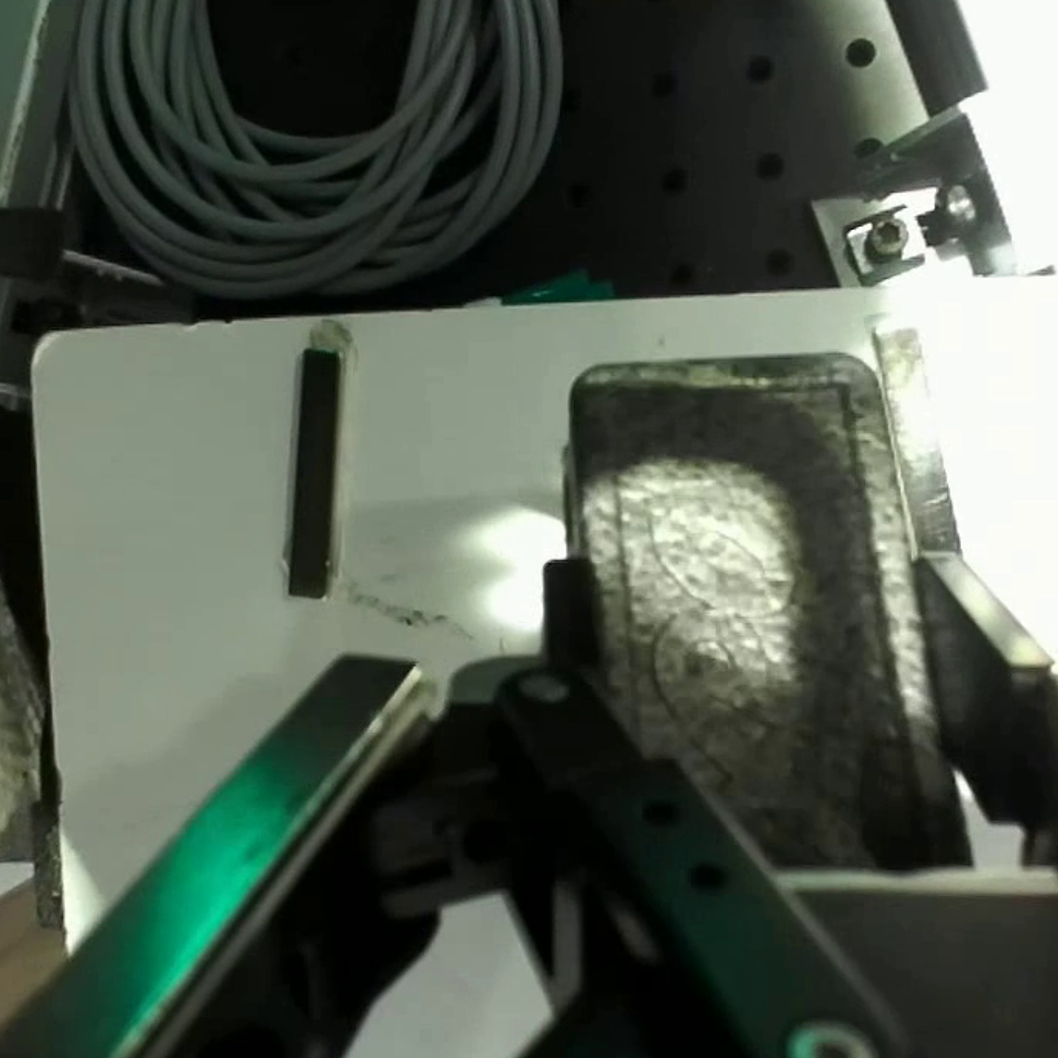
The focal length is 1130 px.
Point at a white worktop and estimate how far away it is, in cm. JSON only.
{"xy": [190, 483], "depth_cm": 27.3}
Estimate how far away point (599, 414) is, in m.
0.164
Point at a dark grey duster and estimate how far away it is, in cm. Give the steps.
Location: (750, 597)
Endpoints: (597, 645), (915, 591)
Size in pixels = √((915 - 597)² + (645 - 591)²) = 323 px
Physical size ≈ 4.3 cm
Distance from the camera = focal length × physical size / size in pixels = 1130 × 4.3 / 323 = 15.0 cm
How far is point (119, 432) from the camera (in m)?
0.275
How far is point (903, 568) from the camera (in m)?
0.154
